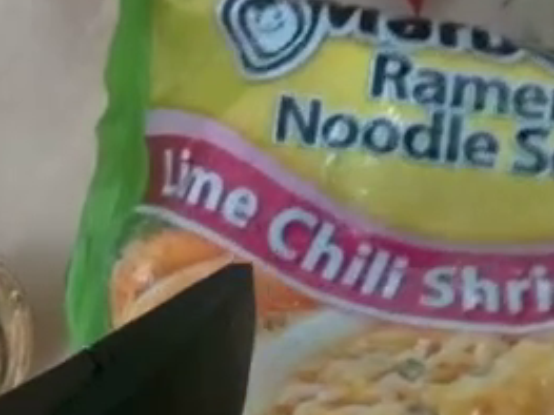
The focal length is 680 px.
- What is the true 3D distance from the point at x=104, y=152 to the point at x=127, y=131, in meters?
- It comes to 0.007 m.
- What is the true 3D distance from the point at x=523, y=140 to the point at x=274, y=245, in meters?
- It comes to 0.047 m.
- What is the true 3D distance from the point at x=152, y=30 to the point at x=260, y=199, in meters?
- It comes to 0.039 m.
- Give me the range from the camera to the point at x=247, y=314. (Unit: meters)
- I'd say 0.101 m.
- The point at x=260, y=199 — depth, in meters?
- About 0.123 m.
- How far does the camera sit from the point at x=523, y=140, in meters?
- The camera is 0.112 m from the point at x=523, y=140.
